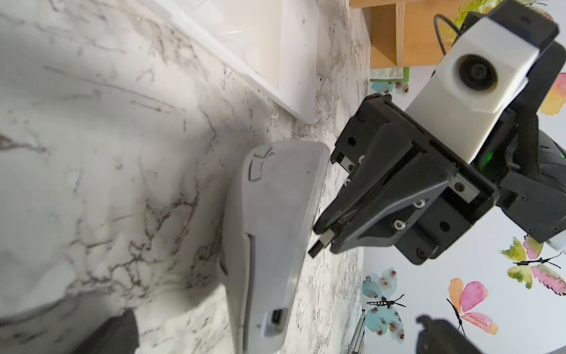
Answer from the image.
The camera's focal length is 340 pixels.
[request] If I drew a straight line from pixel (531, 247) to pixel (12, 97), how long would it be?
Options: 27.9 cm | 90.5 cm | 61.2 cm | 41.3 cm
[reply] 90.5 cm
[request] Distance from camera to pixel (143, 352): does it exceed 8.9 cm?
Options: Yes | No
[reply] Yes
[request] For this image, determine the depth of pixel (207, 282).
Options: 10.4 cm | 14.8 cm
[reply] 14.8 cm
